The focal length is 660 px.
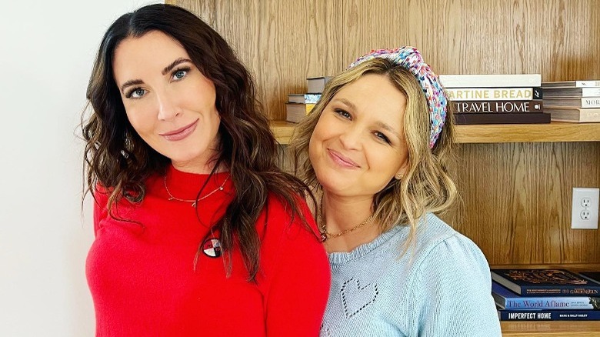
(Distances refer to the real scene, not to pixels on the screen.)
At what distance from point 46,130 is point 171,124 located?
582 mm

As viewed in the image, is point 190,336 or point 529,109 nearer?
point 190,336

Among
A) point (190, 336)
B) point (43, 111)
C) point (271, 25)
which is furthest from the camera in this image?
point (271, 25)

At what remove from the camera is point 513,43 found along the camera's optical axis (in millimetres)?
1984

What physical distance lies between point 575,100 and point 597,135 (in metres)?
0.11

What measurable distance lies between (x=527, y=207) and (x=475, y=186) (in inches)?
7.1

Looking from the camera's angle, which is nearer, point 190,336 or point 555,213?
point 190,336

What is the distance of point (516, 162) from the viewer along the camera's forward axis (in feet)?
6.69

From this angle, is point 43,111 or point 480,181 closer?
point 43,111

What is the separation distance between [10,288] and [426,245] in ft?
3.40

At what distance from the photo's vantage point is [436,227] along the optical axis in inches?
54.9

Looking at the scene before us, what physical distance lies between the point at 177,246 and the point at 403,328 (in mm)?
478

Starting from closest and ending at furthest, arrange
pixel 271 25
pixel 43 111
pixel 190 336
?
pixel 190 336 → pixel 43 111 → pixel 271 25

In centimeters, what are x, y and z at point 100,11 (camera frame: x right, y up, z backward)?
(-50, 39, -163)

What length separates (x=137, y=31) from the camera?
121 centimetres

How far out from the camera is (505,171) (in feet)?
6.69

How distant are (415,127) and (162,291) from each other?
60 centimetres

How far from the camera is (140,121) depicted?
1.23 metres

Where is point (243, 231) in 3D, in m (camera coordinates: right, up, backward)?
(-0.10, -0.11, -1.20)

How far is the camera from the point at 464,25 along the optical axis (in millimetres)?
1971

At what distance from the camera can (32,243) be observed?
165cm

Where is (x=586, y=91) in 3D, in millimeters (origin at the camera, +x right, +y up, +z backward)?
(757, 204, -1734)

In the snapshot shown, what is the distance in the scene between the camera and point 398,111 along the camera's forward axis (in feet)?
4.48
